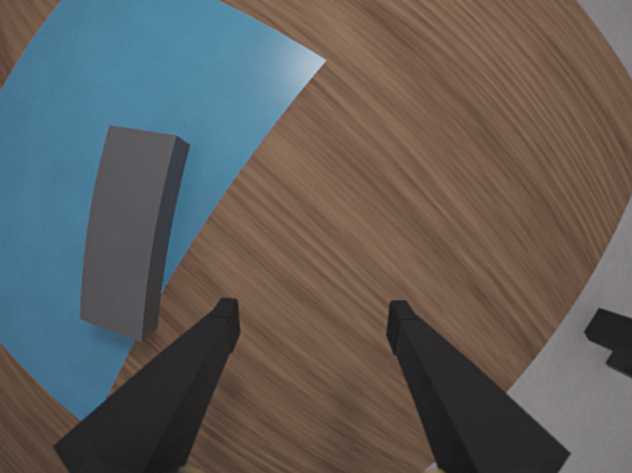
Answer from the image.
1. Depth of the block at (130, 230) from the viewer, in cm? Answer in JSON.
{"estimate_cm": 17.6}
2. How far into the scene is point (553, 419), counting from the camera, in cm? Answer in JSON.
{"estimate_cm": 113.5}
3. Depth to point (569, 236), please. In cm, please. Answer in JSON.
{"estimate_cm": 22.8}
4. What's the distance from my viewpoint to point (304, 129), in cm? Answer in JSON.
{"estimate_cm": 20.8}
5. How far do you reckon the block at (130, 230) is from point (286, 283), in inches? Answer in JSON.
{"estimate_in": 4.2}
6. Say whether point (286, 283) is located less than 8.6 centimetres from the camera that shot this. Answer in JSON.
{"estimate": false}
